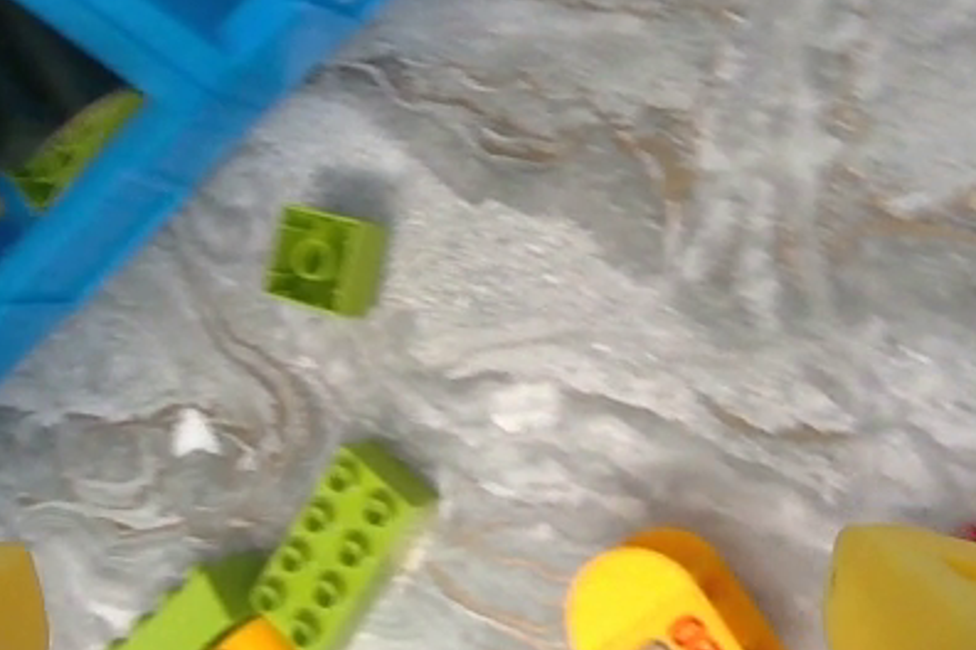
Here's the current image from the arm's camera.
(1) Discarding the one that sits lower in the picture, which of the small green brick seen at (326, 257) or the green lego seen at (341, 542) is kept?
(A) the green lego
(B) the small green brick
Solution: (B) the small green brick
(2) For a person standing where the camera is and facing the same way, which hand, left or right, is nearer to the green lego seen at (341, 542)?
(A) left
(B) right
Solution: (A) left
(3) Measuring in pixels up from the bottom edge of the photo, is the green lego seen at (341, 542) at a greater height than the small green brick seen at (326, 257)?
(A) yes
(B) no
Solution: (B) no
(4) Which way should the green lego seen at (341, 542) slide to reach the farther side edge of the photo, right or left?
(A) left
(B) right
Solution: (B) right
